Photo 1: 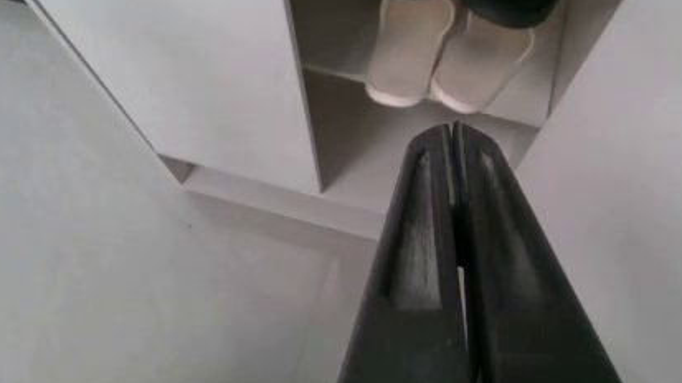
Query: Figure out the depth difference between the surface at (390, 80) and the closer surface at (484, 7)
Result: Around 0.205 metres, I think.
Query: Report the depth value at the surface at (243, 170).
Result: Its depth is about 0.902 metres.
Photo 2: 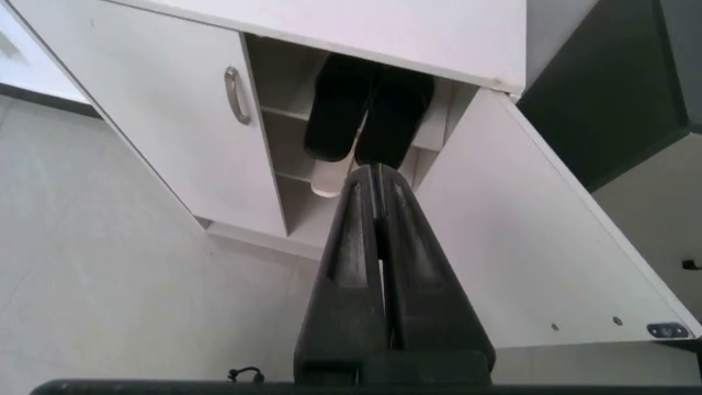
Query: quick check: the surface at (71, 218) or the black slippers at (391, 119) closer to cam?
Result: Pretty sure it's the black slippers at (391, 119).
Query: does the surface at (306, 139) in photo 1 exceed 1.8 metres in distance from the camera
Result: no
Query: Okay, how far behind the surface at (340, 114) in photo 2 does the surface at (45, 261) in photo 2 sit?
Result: It's 0.428 metres deeper.
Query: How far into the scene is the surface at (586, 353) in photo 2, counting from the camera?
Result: Maybe 1.074 metres.
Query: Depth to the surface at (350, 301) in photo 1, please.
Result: Its depth is about 0.932 metres.
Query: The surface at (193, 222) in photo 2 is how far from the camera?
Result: I'd estimate 1.090 metres.
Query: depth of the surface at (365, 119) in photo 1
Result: 0.904 metres.
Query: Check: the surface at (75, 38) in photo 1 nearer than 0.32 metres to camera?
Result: no
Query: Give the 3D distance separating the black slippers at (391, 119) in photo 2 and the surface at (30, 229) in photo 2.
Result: Roughly 1.105 metres.
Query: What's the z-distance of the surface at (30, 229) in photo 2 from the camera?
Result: 1.034 metres or so.
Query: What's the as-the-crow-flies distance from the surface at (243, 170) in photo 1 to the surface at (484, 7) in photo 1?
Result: Close to 0.570 metres.
